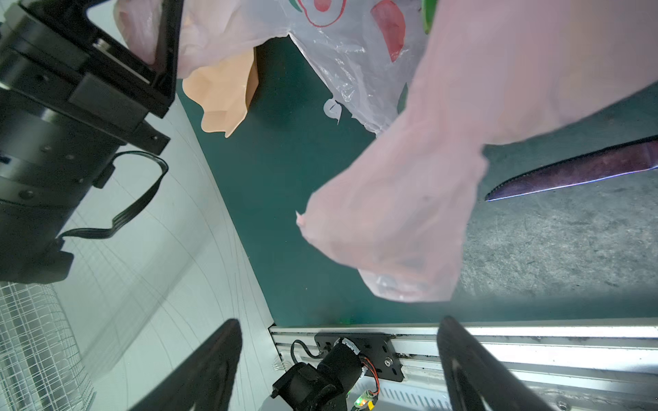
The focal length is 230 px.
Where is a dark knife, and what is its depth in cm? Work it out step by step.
Position in the image: (576, 170)
Opposite edges: (569, 158), (575, 185)
Apparent span = sqrt((575 - 569)^2 + (185 - 158)^2) = 28 px
Real span: about 2.2 cm
Depth = focal length * real span / apparent span = 230 * 2.2 / 28 = 18.1 cm
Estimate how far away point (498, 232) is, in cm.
24.0
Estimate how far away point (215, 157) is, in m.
0.639
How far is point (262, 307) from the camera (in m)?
0.602
